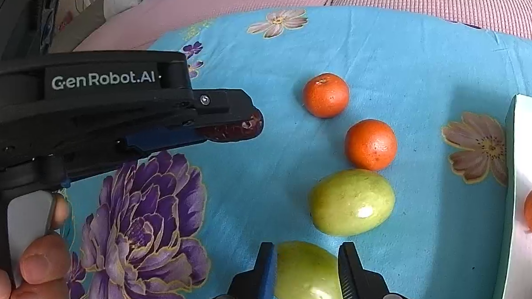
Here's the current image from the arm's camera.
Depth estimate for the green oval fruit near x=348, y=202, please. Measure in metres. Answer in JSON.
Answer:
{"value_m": 0.144}
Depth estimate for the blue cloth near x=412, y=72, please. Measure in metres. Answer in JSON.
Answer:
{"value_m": 0.228}
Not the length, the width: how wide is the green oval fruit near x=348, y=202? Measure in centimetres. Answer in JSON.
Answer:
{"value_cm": 4.8}
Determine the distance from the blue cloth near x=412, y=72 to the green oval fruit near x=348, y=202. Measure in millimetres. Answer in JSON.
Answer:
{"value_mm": 162}
